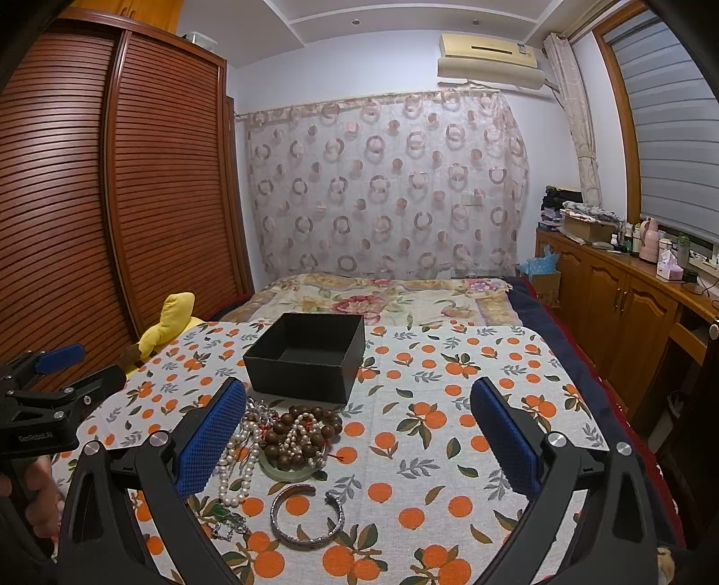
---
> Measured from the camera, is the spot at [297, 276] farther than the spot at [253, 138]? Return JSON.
{"answer": false}
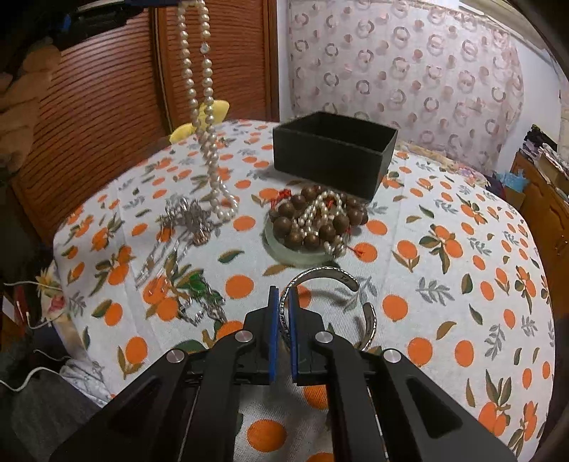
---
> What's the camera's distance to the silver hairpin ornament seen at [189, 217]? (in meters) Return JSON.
{"answer_m": 0.21}
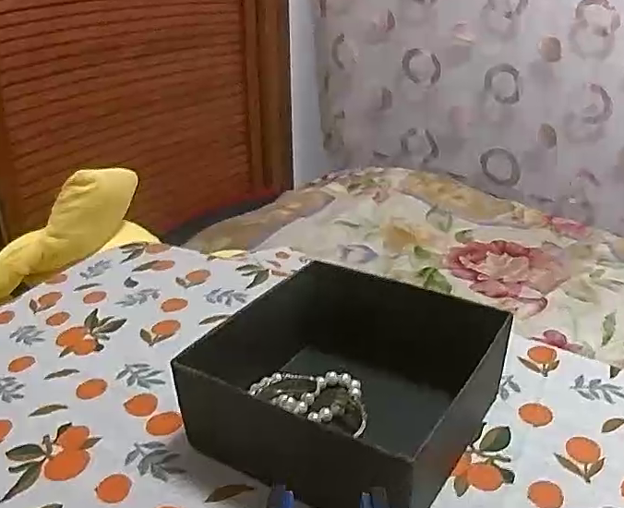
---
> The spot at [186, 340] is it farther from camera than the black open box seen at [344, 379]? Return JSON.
{"answer": true}
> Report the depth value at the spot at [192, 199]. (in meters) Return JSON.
{"answer_m": 1.28}
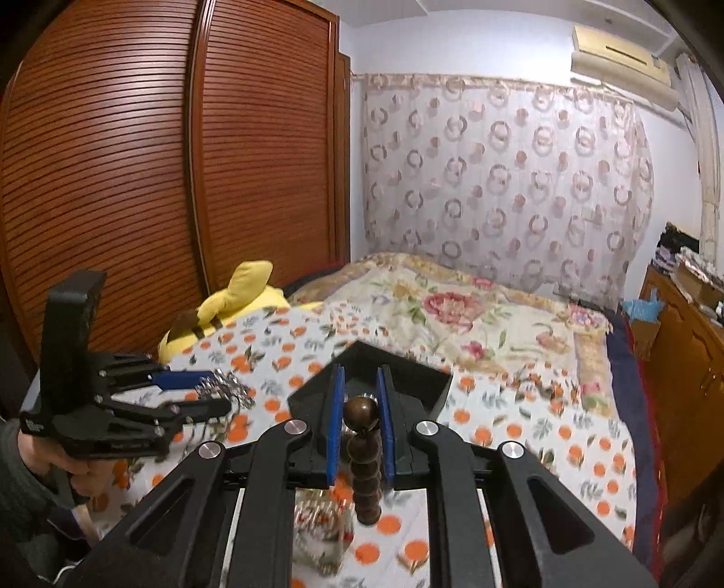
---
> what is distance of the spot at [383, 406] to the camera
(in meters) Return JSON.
{"answer_m": 0.09}
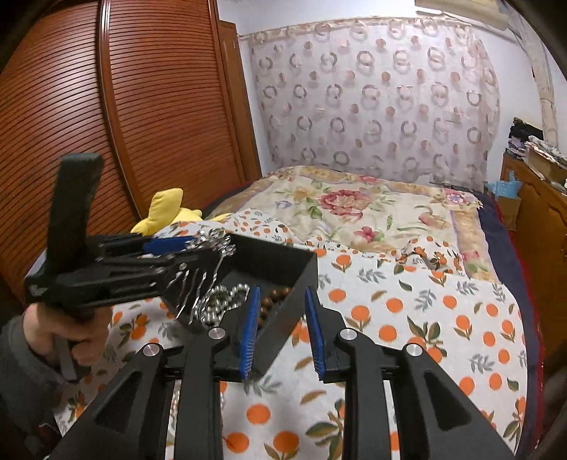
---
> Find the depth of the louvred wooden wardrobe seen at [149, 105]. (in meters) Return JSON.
{"answer_m": 0.68}
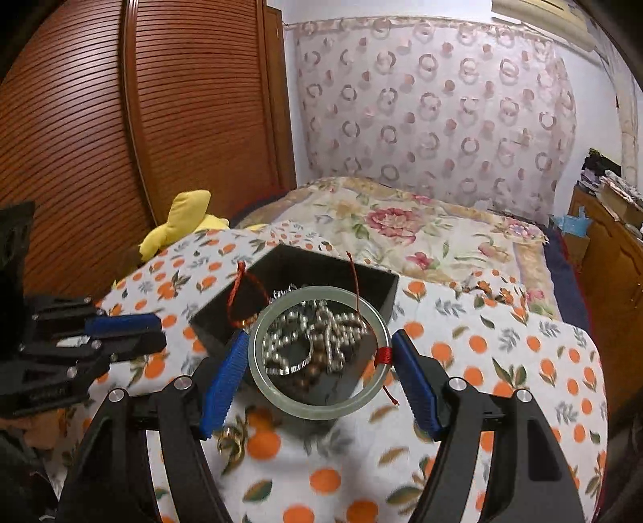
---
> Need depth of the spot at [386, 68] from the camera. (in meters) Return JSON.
{"answer_m": 1.35}
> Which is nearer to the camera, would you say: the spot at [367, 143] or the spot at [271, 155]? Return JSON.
{"answer": "spot at [271, 155]"}
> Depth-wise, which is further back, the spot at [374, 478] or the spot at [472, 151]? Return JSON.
{"answer": "spot at [472, 151]"}
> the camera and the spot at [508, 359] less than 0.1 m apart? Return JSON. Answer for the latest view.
{"answer": false}
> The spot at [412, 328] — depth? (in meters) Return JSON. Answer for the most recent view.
{"answer_m": 0.23}
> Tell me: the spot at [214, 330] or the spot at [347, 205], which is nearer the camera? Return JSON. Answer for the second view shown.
{"answer": "spot at [214, 330]"}
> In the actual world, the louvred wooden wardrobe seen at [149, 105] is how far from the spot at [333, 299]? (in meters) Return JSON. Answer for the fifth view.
{"answer_m": 1.01}
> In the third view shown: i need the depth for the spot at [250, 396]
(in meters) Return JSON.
{"answer_m": 0.23}
